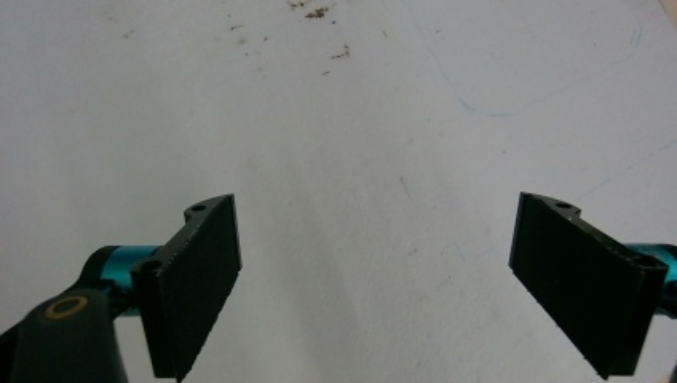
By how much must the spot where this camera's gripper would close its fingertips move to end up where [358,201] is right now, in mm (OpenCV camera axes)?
(4, 0, 100)

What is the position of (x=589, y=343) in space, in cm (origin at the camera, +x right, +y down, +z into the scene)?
(5.4, 3.3, 7.3)

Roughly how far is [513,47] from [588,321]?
0.766 feet

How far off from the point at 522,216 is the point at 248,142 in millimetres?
158

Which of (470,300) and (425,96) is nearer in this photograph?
(470,300)

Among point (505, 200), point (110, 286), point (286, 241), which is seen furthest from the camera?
point (505, 200)

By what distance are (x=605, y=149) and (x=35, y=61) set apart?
1.225 feet

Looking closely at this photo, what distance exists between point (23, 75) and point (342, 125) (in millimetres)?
187

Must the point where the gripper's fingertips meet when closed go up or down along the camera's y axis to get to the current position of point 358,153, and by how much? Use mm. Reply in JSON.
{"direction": "up", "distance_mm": 30}

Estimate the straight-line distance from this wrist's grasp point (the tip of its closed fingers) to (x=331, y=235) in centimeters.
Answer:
9.7

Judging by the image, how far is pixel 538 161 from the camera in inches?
9.31

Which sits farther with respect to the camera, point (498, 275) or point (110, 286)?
point (498, 275)

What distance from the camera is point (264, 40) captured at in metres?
0.22

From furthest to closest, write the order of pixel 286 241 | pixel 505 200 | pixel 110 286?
pixel 505 200
pixel 286 241
pixel 110 286

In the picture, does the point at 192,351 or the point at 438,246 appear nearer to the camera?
the point at 192,351

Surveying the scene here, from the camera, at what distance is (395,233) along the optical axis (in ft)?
0.70

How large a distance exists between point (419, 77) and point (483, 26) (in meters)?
0.07

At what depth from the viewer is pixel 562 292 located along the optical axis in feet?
0.27

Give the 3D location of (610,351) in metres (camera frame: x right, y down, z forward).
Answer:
(0.054, 0.032, 0.068)

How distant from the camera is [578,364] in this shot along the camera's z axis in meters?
0.21

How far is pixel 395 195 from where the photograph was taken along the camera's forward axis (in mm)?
217

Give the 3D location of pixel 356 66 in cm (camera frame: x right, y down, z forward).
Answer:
(1.3, -8.3, 23.0)

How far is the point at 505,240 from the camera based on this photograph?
8.74 inches

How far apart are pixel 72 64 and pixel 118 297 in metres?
0.20

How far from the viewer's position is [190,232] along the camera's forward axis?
0.08 metres

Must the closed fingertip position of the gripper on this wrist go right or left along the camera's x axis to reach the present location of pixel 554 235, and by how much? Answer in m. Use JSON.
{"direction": "right", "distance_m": 0.044}

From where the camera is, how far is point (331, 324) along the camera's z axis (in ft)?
0.65
